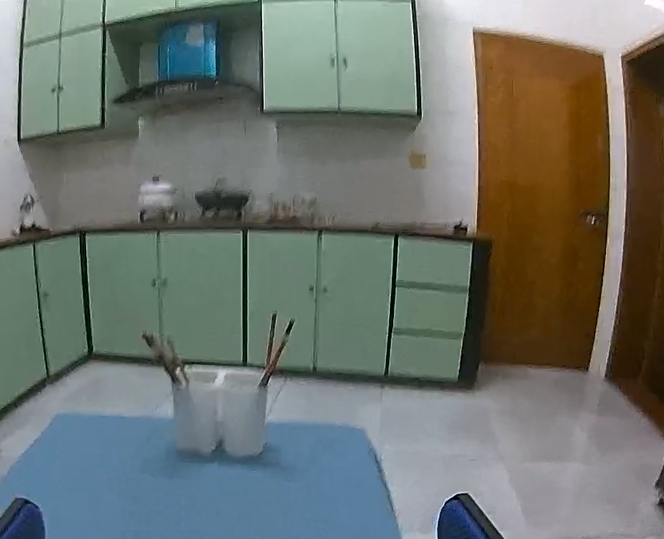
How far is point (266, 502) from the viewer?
24.37 inches

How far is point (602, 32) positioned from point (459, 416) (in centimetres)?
263.9

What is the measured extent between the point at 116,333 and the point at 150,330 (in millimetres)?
225

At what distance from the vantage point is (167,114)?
2.922m

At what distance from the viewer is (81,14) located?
2.420 m

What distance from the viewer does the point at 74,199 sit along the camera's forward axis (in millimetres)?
3034

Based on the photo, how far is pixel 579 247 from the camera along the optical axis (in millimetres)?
2850

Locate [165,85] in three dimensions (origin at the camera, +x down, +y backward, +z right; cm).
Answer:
(-102.4, -241.9, -84.4)

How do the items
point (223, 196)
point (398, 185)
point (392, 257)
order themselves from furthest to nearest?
point (398, 185) → point (223, 196) → point (392, 257)

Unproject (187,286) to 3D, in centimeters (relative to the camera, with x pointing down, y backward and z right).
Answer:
(8.0, -250.0, -75.4)

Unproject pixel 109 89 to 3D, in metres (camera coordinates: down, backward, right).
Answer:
(-1.114, -2.549, -1.240)

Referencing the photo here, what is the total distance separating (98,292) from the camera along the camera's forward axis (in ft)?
8.372

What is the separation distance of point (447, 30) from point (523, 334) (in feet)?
6.302

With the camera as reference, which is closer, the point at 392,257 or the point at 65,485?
the point at 65,485

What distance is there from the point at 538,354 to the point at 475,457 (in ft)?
4.723

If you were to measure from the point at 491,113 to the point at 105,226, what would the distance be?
7.676 feet

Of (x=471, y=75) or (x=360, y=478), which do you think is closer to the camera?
(x=360, y=478)

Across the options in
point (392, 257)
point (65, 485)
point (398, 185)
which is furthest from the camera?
point (398, 185)

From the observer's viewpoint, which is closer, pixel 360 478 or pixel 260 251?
pixel 360 478

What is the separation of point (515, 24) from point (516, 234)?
1345 mm

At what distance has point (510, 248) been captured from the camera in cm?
288.8

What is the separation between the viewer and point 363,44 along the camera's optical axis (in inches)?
92.46

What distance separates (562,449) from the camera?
184.2cm
